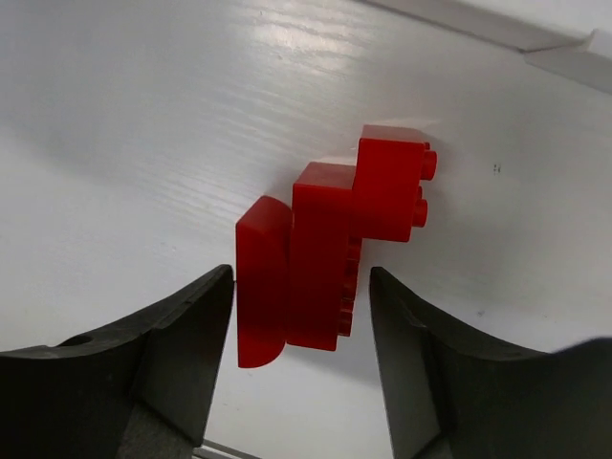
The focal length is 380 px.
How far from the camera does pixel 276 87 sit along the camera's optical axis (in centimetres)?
13.8

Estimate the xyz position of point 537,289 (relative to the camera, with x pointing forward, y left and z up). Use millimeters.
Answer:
(150, -90, -25)

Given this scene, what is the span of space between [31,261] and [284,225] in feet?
0.481

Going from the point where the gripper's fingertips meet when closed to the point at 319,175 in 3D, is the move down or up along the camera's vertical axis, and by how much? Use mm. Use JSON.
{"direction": "up", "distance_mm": 37}

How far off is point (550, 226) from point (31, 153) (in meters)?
0.219

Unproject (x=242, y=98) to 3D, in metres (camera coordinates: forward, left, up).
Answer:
(0.141, 0.027, 0.048)

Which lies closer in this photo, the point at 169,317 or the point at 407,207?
the point at 169,317

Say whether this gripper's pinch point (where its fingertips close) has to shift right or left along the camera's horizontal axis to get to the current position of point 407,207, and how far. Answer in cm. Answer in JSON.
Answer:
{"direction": "right", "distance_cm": 3.4}

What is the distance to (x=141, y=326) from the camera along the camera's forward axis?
3.37 inches

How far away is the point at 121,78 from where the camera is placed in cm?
14.6

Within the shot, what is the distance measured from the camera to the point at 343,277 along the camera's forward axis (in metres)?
0.126

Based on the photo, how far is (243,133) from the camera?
0.479 ft

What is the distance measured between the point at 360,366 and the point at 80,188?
0.153m

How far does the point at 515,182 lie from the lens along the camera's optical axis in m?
0.136

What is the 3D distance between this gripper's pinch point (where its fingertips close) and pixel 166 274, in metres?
0.071

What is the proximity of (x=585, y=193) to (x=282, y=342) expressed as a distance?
12.2 cm

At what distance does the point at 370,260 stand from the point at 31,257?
170 mm

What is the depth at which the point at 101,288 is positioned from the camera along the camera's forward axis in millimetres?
188

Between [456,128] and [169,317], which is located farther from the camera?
[456,128]

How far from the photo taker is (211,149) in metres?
0.151

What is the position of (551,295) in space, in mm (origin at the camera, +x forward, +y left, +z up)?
(150, -96, -28)

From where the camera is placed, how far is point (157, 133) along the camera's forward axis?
0.152m

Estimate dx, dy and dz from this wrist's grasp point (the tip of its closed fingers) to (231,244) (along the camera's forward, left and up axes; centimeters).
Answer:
(1.7, 3.1, 1.1)

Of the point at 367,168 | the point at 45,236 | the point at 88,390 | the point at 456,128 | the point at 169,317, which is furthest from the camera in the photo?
the point at 45,236

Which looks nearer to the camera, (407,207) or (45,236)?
(407,207)

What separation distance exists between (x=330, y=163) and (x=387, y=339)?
0.226ft

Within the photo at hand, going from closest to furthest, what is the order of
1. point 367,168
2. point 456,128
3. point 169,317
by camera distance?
point 169,317
point 367,168
point 456,128
